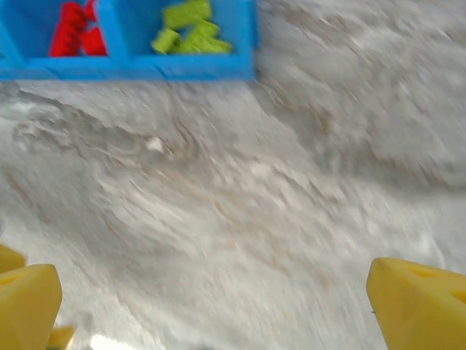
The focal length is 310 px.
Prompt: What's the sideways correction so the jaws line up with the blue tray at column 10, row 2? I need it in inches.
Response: left by 9.6 inches

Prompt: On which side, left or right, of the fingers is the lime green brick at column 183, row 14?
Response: left

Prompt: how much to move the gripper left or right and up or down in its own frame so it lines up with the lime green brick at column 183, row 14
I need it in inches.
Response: left by 1.4 inches and up by 2.6 inches

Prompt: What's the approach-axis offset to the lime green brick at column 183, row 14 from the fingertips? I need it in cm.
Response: ~39.0 centimetres

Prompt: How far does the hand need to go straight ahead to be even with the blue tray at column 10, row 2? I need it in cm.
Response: ~35.3 centimetres

